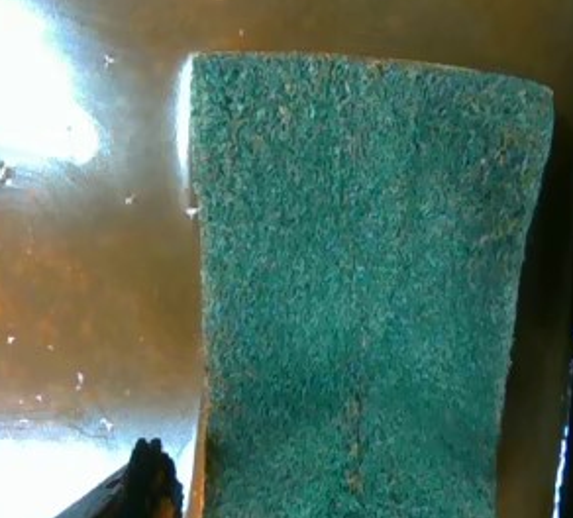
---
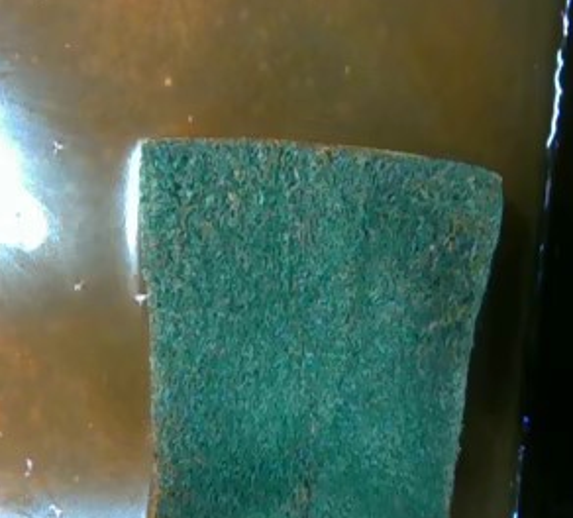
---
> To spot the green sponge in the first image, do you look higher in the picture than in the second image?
yes
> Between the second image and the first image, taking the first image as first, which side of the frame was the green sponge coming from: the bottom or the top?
the top
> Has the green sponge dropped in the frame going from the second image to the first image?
no
